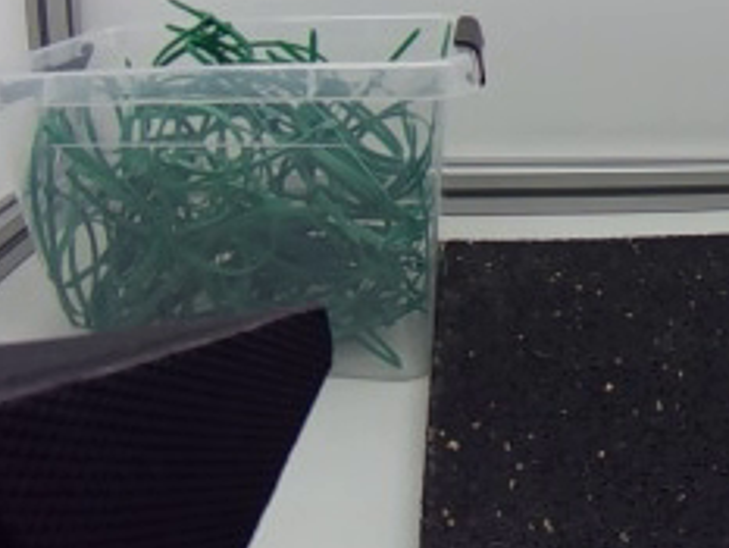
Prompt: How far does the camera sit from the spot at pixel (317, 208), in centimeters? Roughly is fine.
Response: 34 cm.

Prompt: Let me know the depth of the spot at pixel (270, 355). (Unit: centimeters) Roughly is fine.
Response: 10 cm.

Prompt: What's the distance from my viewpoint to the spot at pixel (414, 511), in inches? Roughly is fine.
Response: 12 in.

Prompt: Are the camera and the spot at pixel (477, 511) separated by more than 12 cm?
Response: Yes.

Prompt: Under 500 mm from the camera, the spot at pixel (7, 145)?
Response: Yes.

